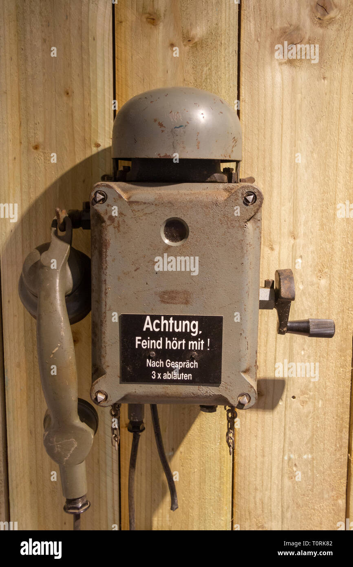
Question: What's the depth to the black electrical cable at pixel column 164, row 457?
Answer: 59.5 cm.

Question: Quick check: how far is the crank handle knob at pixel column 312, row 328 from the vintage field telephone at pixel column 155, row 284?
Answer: 14.5 cm.

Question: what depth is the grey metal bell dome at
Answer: 49.4 cm.

